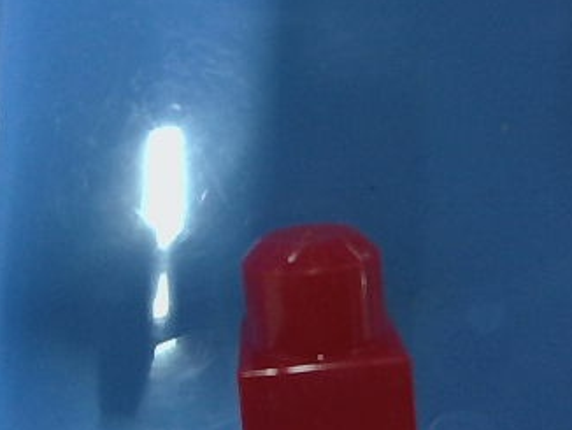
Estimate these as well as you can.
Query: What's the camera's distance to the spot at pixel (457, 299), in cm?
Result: 17.3 cm
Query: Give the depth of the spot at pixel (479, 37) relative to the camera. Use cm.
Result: 16.3 cm
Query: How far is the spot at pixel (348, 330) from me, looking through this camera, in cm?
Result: 14.8 cm
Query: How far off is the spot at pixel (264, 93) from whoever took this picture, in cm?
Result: 16.4 cm
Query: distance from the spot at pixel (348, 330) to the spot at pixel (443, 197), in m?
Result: 0.039 m
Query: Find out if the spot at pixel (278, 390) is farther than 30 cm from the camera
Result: no
